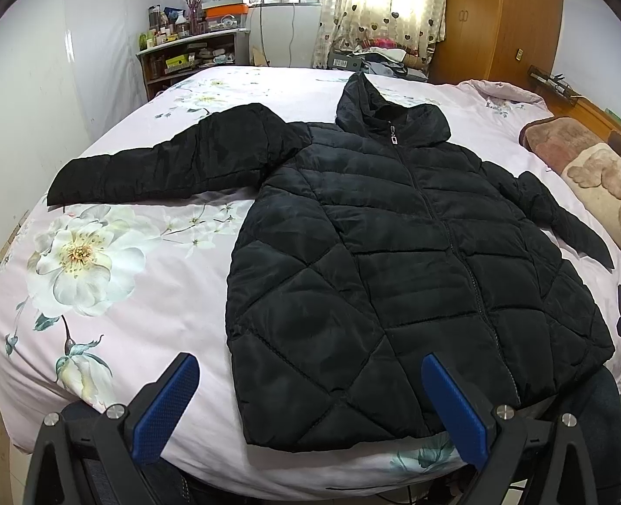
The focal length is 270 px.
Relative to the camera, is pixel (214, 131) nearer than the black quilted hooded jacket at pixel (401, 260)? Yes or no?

no

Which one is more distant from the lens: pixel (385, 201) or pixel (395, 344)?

pixel (385, 201)

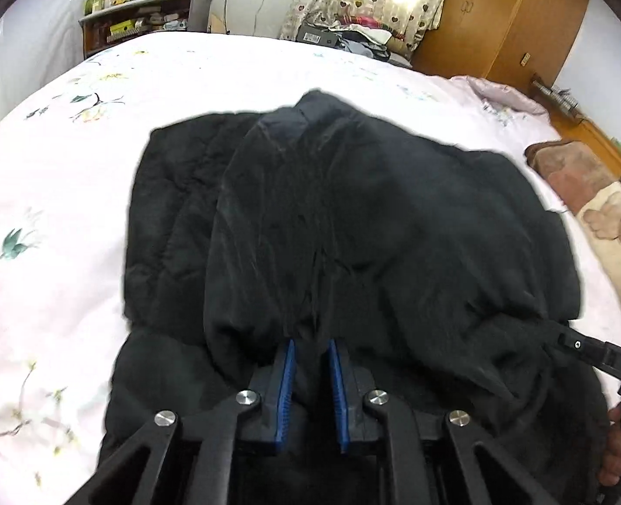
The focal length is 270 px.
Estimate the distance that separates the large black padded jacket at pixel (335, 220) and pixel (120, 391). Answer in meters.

0.141 m

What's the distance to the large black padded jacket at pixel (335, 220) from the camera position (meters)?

0.144 m

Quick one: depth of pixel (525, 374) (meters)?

0.109 m

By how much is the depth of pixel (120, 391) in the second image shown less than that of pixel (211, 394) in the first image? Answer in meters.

0.102 m

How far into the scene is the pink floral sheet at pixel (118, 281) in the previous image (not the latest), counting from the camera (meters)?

0.239 m

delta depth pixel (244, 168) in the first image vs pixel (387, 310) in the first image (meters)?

0.106 m

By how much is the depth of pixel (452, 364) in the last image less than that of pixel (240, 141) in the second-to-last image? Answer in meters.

0.226 m

